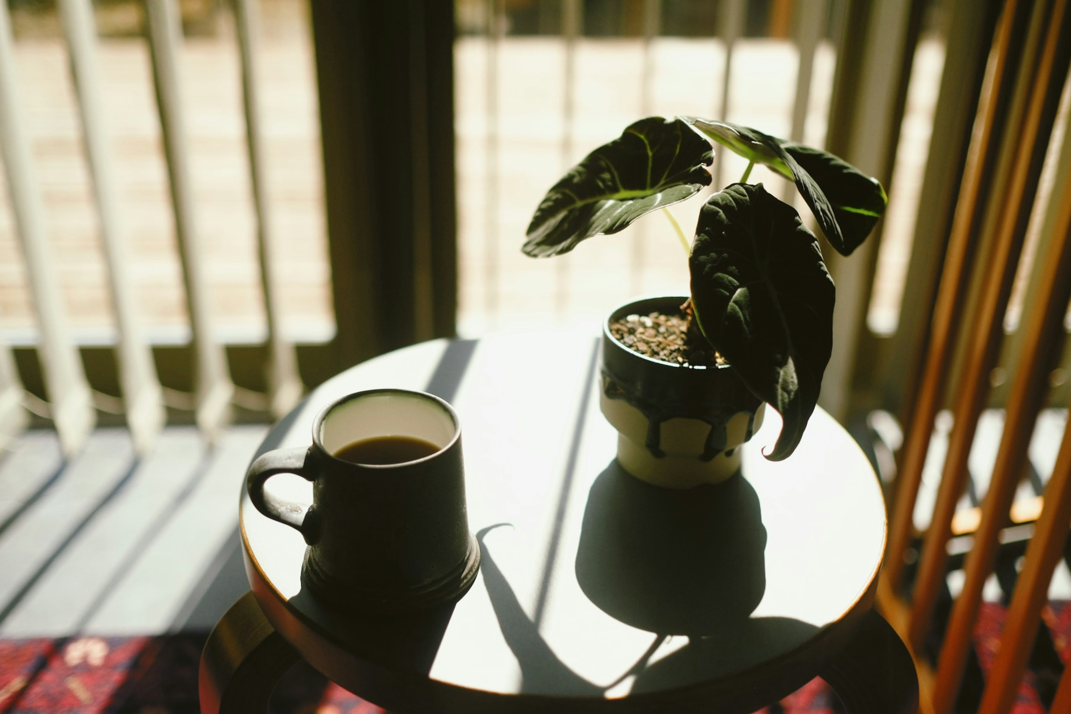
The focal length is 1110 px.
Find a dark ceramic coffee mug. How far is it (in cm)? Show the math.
Location: (378, 505)
Edges: (340, 400), (417, 606)
Apparent span = sqrt((417 - 340)**2 + (606 - 400)**2) = 220 px
True span ~ 12.8 cm
Distance from the camera = focal length * true span / apparent span = 1110 * 12.8 / 220 = 64.6 cm
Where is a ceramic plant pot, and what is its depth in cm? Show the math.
Location: (673, 411)
Edges: (604, 323), (730, 475)
Apparent span = sqrt((730 - 604)**2 + (475 - 323)**2) = 197 px
True span ~ 12.9 cm
Distance from the camera = focal length * true span / apparent span = 1110 * 12.9 / 197 = 72.7 cm
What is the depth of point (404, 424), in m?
0.698
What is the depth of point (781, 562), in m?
0.708
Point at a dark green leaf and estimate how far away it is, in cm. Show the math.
Location: (764, 301)
Edges: (731, 185), (798, 442)
Apparent span = sqrt((798 - 731)**2 + (442 - 185)**2) = 266 px
True span ~ 14.6 cm
Distance from the camera = focal length * true span / apparent span = 1110 * 14.6 / 266 = 60.9 cm
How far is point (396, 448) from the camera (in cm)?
67.4
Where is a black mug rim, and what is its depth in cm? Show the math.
Location: (383, 391)
Edges: (313, 430), (461, 422)
Apparent span = sqrt((461 - 313)**2 + (430 - 422)**2) = 148 px
True span ~ 8.7 cm
Distance from the camera = focal length * true span / apparent span = 1110 * 8.7 / 148 = 65.2 cm
